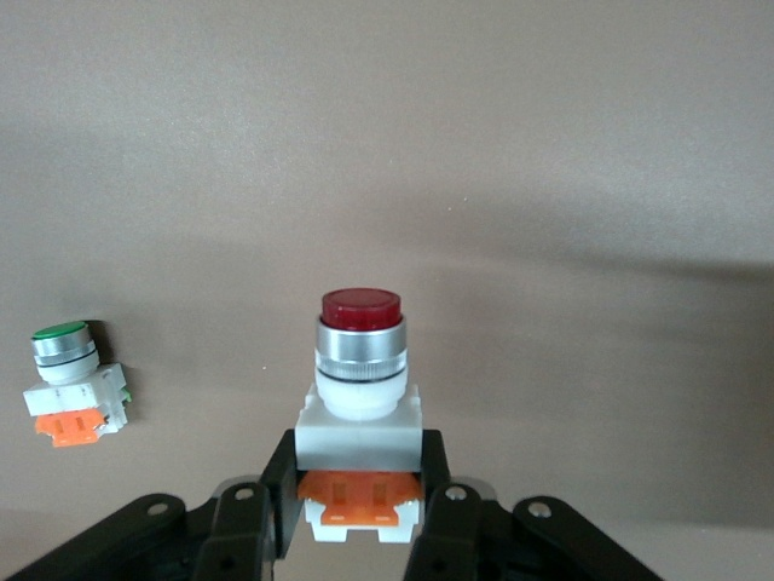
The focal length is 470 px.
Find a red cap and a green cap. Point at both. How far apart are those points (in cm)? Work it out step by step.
Red cap: at (358, 309), depth ≈ 13.1 cm
Green cap: at (61, 329), depth ≈ 24.7 cm
Offset in the image plane ≈ 16.7 cm
Depth offset = 24.7 − 13.1 = 11.6 cm
Total distance = √(offset in the image plane² + depth offset²) = √(16.7² + 11.6²) = 20.3 cm
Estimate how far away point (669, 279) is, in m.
0.26
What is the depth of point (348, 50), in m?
0.23
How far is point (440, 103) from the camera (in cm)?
23.8
